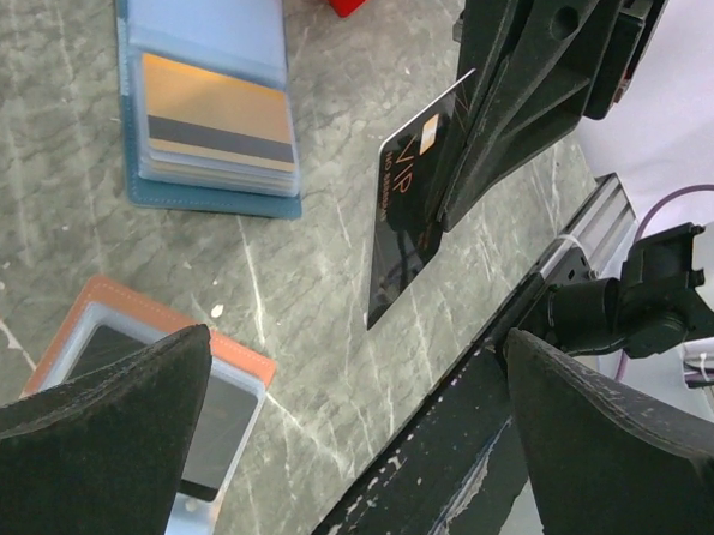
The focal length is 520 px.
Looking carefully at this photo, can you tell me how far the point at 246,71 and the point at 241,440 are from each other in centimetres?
21.0

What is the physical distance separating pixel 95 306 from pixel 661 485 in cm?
23.1

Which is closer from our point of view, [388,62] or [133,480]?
[133,480]

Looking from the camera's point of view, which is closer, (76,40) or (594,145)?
(76,40)

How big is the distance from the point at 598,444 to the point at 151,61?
275 millimetres

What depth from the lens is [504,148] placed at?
0.202 meters

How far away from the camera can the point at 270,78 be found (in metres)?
0.322

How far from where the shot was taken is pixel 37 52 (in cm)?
25.2

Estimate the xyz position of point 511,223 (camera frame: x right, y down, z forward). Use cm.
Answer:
(14.7, -4.1, 48.8)

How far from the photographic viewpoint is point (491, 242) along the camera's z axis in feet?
1.508

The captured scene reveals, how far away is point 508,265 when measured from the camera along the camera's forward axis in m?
0.469

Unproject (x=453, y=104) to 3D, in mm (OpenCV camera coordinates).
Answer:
(30, -50, 160)

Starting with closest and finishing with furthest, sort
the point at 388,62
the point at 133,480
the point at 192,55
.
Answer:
the point at 133,480 → the point at 192,55 → the point at 388,62

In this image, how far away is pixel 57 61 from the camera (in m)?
0.256

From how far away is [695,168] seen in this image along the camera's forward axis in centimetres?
61.1

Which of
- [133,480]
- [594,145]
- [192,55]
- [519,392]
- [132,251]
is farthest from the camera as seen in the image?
[594,145]

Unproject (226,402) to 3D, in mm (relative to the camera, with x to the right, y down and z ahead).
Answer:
(-64, 67, 257)

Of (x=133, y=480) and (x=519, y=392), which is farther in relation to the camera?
(x=519, y=392)

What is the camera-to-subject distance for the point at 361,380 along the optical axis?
335mm

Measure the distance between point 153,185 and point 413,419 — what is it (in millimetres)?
230

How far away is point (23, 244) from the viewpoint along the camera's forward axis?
0.231 metres

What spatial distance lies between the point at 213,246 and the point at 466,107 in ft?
0.549

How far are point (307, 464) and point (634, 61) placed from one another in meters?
0.257
